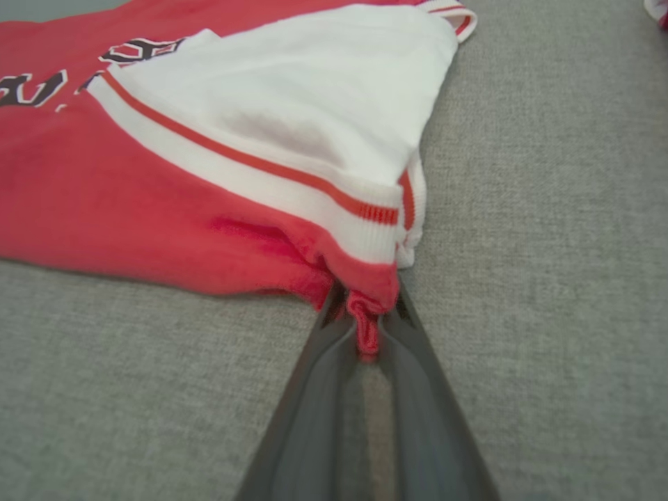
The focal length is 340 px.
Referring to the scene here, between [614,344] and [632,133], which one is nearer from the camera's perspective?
[614,344]

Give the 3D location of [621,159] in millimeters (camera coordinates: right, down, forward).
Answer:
(90, -28, 100)

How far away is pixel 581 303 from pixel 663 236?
0.106 ft

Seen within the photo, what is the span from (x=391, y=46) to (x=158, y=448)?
0.152m

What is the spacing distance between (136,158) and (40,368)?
7.3cm

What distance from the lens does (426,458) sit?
5.4 cm

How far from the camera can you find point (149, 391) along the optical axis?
0.090m

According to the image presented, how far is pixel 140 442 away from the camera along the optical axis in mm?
85

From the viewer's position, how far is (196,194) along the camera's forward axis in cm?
11.3

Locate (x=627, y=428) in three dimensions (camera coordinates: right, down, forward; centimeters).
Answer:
(6.1, 3.7, 6.6)

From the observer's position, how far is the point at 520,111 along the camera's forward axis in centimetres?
11.8

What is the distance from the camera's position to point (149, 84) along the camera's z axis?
0.462ft

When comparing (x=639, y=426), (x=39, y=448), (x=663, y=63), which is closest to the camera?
(x=639, y=426)

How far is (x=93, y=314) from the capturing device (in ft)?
0.346

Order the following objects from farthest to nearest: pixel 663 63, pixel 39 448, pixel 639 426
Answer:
1. pixel 663 63
2. pixel 39 448
3. pixel 639 426

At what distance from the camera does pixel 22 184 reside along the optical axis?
0.132 m

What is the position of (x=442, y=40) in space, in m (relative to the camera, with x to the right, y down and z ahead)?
(0.044, -0.084, 0.134)

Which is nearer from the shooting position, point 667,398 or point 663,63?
point 667,398

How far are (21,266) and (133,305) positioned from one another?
0.052 meters

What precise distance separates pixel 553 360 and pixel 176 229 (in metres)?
0.110

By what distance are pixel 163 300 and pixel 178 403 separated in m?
0.030

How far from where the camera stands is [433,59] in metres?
0.128

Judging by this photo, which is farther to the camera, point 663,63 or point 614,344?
point 663,63
